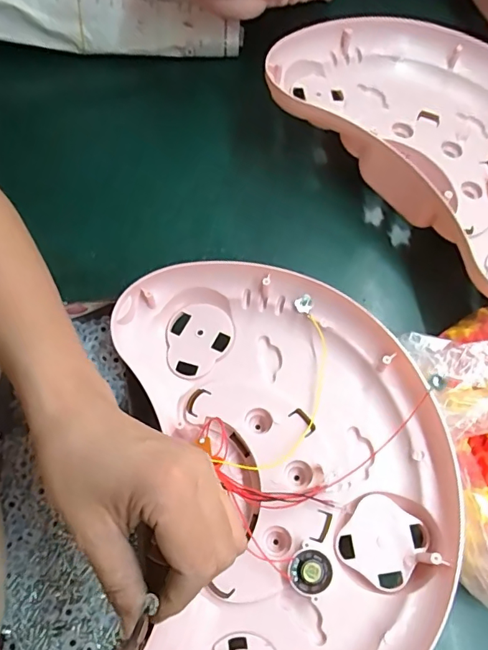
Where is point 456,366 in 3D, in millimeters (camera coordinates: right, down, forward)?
(157, 32, 341)

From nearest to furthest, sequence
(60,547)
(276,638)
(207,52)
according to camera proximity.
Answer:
(276,638), (60,547), (207,52)

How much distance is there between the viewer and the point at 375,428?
349 millimetres

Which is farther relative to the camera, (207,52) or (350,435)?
(207,52)

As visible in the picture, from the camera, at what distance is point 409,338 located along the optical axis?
361 mm

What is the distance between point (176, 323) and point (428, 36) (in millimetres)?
393

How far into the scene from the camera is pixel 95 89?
57.3cm

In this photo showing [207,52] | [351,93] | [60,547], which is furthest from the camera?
[207,52]

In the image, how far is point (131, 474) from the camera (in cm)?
21.3

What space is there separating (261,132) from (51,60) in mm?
246

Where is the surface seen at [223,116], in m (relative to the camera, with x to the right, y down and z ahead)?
(-0.021, -0.223, 0.569)

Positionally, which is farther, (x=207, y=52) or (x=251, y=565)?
(x=207, y=52)

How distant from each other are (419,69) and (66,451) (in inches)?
19.98

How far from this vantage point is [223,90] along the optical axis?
58.3 cm

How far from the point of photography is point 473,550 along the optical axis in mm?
295

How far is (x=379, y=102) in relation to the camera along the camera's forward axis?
516 millimetres

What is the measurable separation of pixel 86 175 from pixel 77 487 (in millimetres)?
391

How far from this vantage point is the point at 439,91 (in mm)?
519

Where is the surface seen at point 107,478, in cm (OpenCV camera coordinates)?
(-6.4, 7.3, 21.5)

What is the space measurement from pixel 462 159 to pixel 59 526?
481 mm

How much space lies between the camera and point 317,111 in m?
0.448

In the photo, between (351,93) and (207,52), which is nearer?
(351,93)

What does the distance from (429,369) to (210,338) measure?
17.3 centimetres
